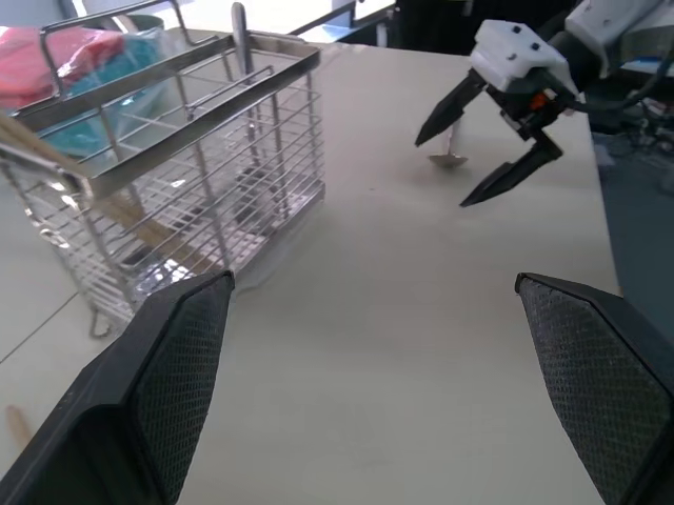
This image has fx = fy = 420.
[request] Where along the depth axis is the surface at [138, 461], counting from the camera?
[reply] 60 mm
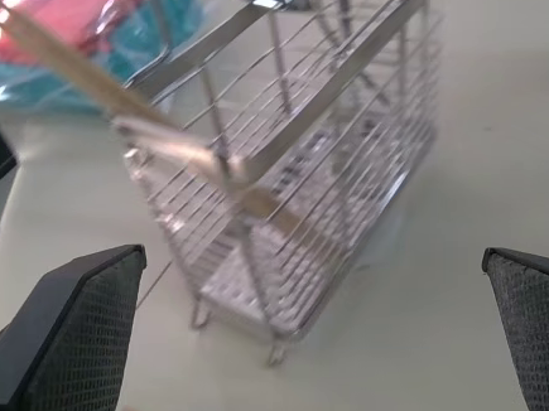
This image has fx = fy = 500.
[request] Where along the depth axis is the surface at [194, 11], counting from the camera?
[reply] 499 mm
